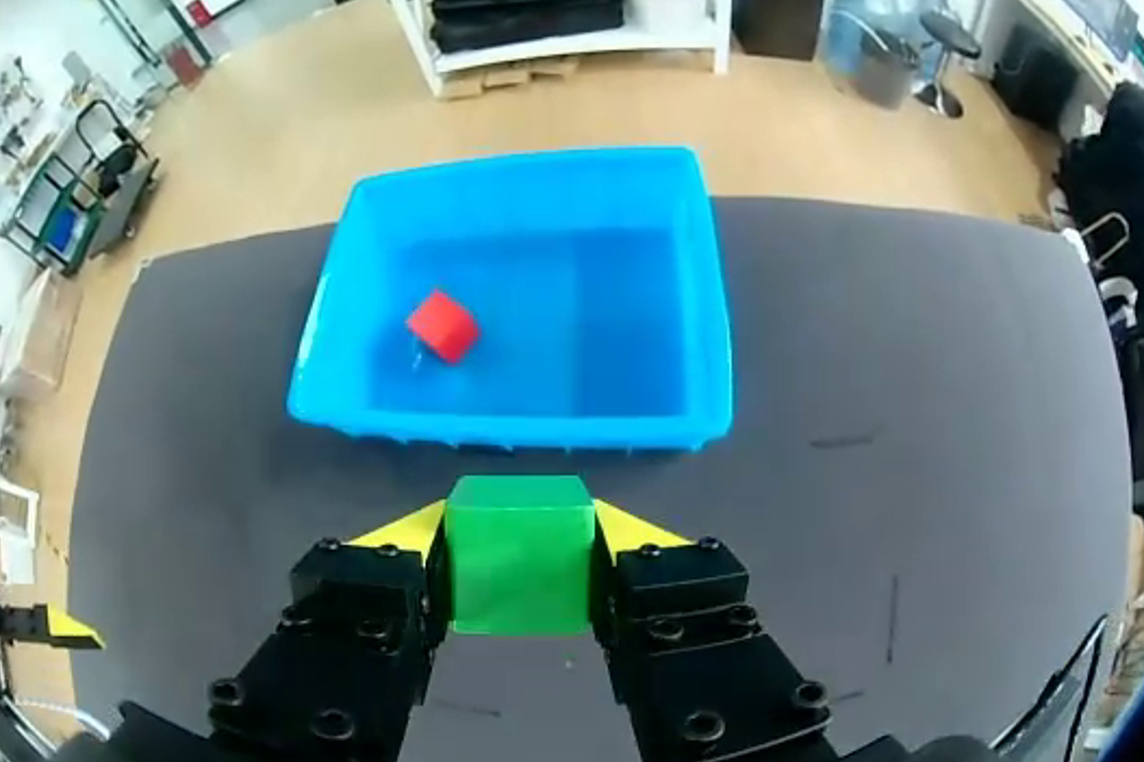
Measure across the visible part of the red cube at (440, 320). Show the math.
True size: about 4.1 cm
Edge pixels: (422, 302), (468, 348)
Apparent size = sqrt((468 - 422)^2 + (348 - 302)^2) = 65 px
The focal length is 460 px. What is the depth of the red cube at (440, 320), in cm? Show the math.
Depth = focal length * true size / apparent size = 460 * 4.1 / 65 = 29.0 cm
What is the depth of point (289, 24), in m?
2.529
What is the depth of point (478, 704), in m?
0.205
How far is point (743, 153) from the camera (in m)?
1.212
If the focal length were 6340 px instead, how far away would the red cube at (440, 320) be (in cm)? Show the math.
Depth = focal length * true size / apparent size = 6340 * 4.1 / 65 = 399.9 cm
